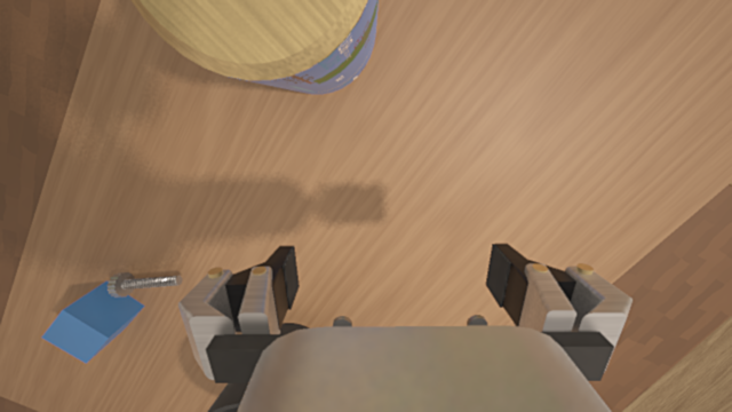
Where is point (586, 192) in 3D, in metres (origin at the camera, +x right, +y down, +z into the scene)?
(0.160, -0.010, 0.204)

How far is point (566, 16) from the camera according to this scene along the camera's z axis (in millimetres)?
168

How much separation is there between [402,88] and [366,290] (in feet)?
0.515

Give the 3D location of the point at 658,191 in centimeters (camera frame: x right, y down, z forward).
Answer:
(21.1, -1.0, 20.3)

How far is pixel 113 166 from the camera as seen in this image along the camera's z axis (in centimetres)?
20.3

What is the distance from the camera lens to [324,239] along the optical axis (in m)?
0.220

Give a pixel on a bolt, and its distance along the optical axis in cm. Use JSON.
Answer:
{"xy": [128, 282], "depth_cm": 22.2}

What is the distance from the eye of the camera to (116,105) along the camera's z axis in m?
0.189

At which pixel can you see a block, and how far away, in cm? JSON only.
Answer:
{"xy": [92, 323], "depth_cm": 20.8}

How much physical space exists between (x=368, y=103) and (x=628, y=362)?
1.083 feet

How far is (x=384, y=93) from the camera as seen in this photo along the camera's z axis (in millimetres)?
184

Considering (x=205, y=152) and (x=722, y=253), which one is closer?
(x=205, y=152)

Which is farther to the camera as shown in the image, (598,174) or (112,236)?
(112,236)

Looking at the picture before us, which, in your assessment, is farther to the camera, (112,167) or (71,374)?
(71,374)

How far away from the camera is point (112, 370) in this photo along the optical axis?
26.9 cm

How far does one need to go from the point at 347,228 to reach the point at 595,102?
7.40 inches

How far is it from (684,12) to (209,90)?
0.295m

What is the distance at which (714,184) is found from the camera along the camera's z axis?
0.201 metres

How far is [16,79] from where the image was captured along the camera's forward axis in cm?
18.7
